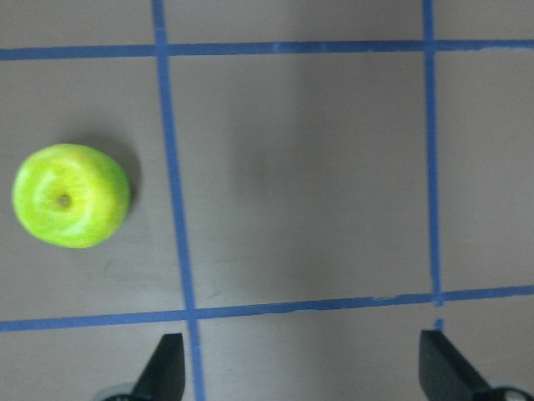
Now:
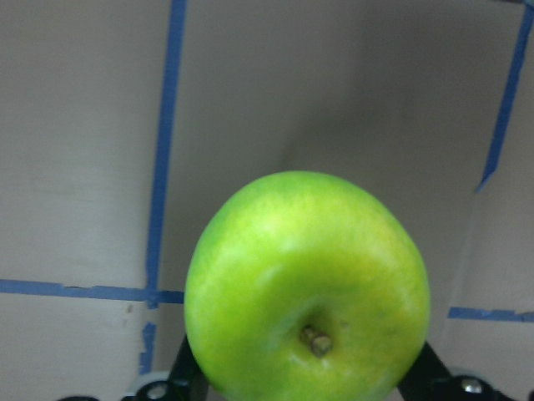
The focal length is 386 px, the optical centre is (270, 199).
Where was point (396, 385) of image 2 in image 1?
on the gripper
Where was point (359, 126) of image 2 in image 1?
out of view
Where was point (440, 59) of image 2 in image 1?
out of view
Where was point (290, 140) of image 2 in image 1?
out of view
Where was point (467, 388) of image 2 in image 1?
on the gripper
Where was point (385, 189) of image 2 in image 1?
out of view
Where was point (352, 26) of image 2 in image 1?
out of view
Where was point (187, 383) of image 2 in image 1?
on the gripper
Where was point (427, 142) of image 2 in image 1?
out of view
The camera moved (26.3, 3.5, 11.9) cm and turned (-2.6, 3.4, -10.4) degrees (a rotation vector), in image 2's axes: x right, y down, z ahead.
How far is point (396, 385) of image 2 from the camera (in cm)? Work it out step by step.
Match in image 1: it moves with the camera, so can't triangulate
Estimated depth ≈ 10.8 cm
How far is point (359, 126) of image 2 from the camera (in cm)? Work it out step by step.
Match in image 1: out of view, so can't triangulate
Estimated depth ≈ 27.2 cm
